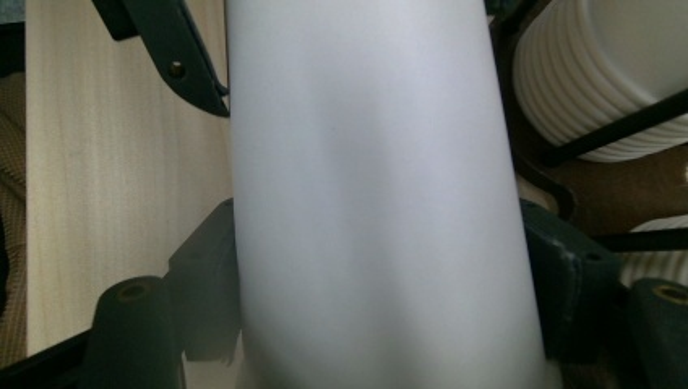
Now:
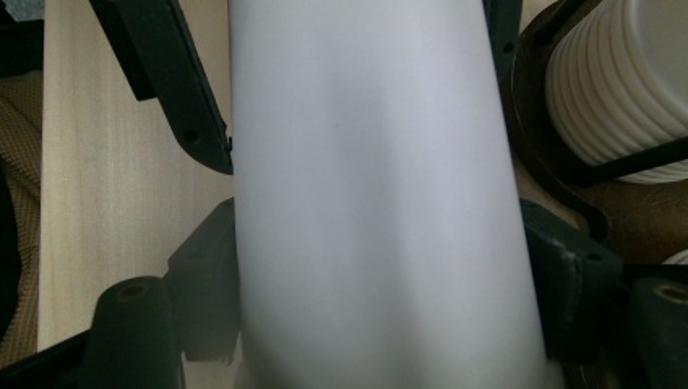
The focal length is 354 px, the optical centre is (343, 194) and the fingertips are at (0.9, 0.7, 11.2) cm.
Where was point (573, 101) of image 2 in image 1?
[537, 85]
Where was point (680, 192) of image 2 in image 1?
[640, 169]
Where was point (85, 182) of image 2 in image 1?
[70, 175]
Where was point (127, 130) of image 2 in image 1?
[111, 124]
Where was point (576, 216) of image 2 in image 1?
[545, 195]
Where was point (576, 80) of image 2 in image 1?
[539, 64]
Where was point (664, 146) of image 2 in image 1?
[617, 123]
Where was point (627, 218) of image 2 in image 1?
[591, 194]
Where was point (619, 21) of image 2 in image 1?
[572, 10]
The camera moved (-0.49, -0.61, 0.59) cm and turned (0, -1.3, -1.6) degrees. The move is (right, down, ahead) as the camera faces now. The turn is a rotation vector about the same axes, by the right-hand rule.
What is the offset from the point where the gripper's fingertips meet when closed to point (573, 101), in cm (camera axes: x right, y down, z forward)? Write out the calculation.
Match in image 1: (537, 85)
Lens distortion: small
Corrected for the turn = (537, 85) rotated by (0, 1.3, 1.6) degrees = (551, 89)
Disparity in x = 551 - 573 = -22 px
Pixels from centre = 551 - 343 = 208 px
Depth = (focal length · move right - pixels from centre · move ahead) / disparity = (354 · (-0.49) - 208 · 0.59) / (-22) = (-173.46 - 122.72) / (-22) = -296.18 / (-22) = 13.5 cm
Right of the camera = (x - centre x) · depth / focal length = (573 - 343) · 13.5 / 354 = 8.8 cm
Down from the camera = (y - centre y) · depth / focal length = (101 - 194) · 13.5 / 354 = -3.5 cm
From the fingertips = (right, down, depth) - fingertips = (8.8, -3.5, 13.5) - (0.9, 0.7, 11.2) = (7.9, -4.2, 2.3) cm
Between the fingers? no
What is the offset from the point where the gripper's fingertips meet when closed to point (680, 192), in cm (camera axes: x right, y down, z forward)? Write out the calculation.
Match in image 1: (640, 169)
Lens distortion: small
Corrected for the turn = (640, 169) rotated by (0, 1.3, 1.6) degrees = (655, 177)
Disparity in x = 655 - 680 = -25 px
Pixels from centre = 655 - 343 = 312 px
Depth = (focal length · move right - pixels from centre · move ahead) / disparity = (354 · (-0.49) - 312 · 0.59) / (-25) = (-173.46 - 184.08) / (-25) = -357.54 / (-25) = 14.3 cm
Right of the camera ≈ 13.8 cm
Down from the camera ≈ -0.1 cm
From the fingertips = (right, down, depth) - fingertips = (13.8, -0.1, 14.3) - (0.9, 0.7, 11.2) = (12.9, -0.8, 3.1) cm
Between the fingers? no
